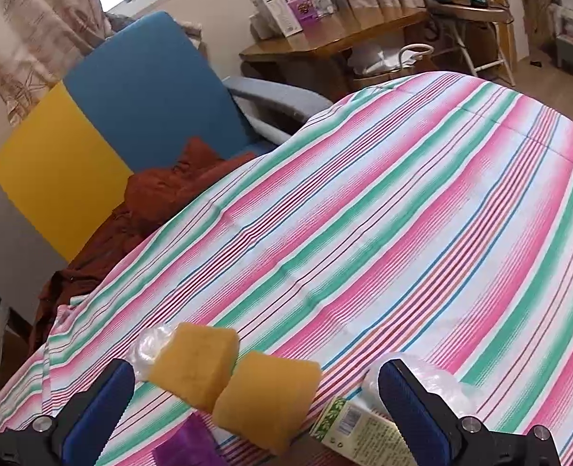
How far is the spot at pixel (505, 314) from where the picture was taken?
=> 165 millimetres.
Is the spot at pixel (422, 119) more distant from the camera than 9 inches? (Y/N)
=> Y.
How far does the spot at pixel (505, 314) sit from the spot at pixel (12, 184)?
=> 1158 millimetres.
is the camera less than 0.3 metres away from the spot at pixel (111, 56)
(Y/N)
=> N.
